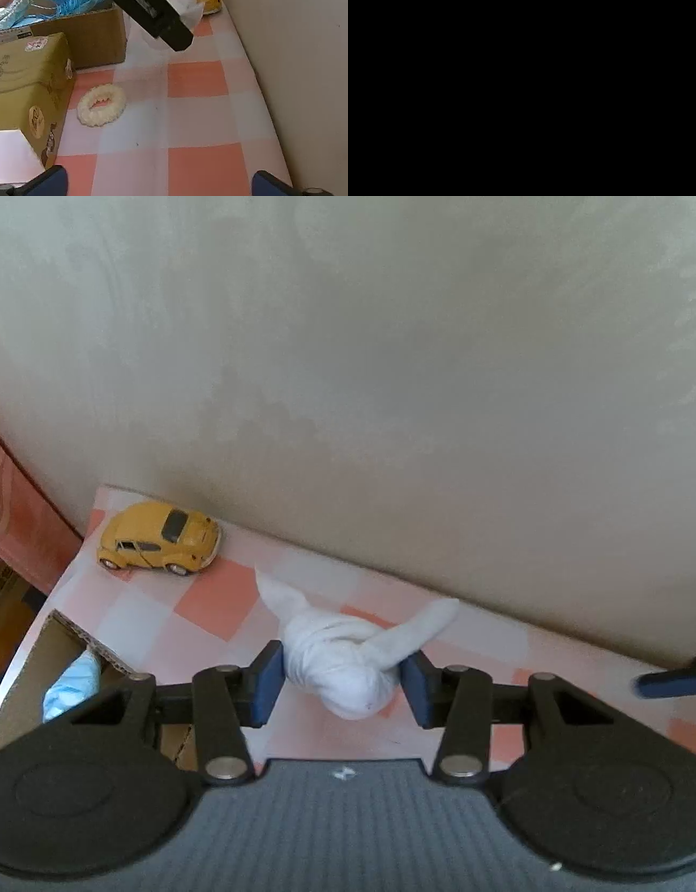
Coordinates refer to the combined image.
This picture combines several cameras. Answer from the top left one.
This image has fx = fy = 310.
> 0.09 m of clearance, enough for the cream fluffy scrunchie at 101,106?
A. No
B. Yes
B. Yes
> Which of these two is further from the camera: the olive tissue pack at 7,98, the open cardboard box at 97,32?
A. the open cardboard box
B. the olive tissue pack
A. the open cardboard box
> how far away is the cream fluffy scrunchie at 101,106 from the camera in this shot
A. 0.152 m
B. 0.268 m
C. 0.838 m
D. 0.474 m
B. 0.268 m
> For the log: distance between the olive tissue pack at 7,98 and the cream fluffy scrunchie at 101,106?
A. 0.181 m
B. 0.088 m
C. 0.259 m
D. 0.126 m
B. 0.088 m
